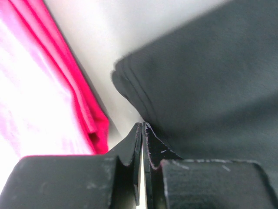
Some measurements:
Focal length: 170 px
Between the spot at (201, 146) and the folded crimson-pink t-shirt at pixel (43, 87), the distance is 16.2cm.
Between the black t-shirt at pixel (209, 78) and the spot at (35, 53), the distance is 14.4cm.
Between the spot at (239, 46) and the spot at (71, 30), the distance is 13.4cm.
Between the spot at (170, 89) and the spot at (181, 135), the distance is 4.1cm.
The range from the camera to the folded crimson-pink t-shirt at pixel (43, 87) is 17.3cm.
The image puts the spot at (170, 89) at a depth of 13.2cm.
